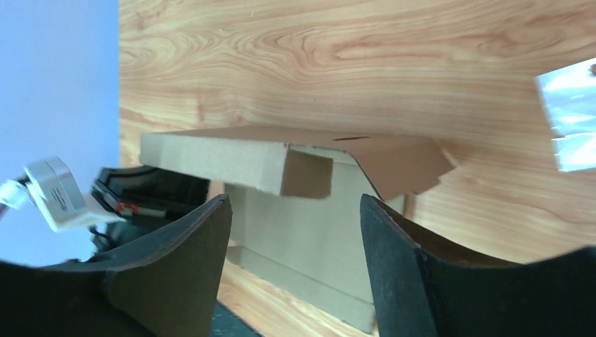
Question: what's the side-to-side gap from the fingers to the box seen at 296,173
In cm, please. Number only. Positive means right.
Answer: +0.7

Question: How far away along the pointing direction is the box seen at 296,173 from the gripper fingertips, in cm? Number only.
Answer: 2.7

